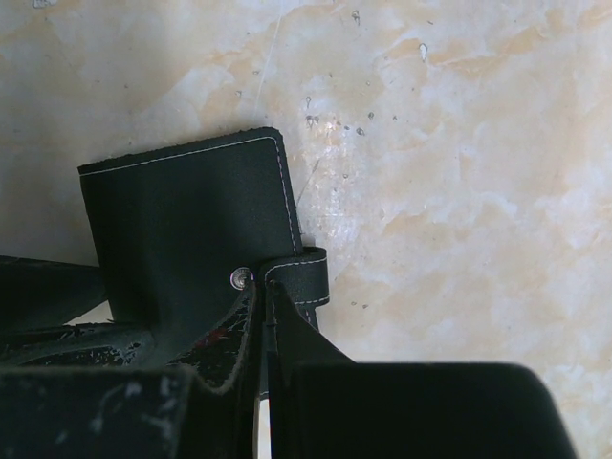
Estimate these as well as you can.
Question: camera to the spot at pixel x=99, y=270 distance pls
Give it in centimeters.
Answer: Around 15.4 centimeters.

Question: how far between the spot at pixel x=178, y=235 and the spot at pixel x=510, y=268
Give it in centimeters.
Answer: 15.1 centimeters

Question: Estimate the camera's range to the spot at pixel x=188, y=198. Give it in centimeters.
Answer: Its depth is about 14.9 centimeters.

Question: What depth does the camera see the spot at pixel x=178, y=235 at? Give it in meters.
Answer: Approximately 0.151 meters.

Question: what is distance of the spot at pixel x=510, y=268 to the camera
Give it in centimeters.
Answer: Looks like 19.9 centimeters.

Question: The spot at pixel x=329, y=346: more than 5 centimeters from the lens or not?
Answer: Yes.

